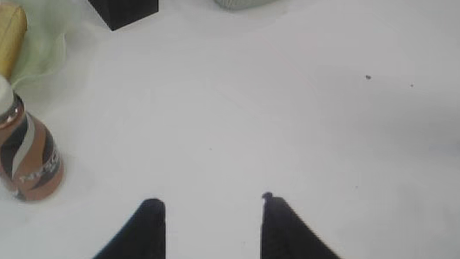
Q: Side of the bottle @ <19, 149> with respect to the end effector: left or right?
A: left
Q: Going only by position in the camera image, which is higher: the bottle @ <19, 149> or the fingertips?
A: the bottle @ <19, 149>
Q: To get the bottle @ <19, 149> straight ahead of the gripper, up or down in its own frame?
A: down
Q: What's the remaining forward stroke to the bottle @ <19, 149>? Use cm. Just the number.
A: 21.2
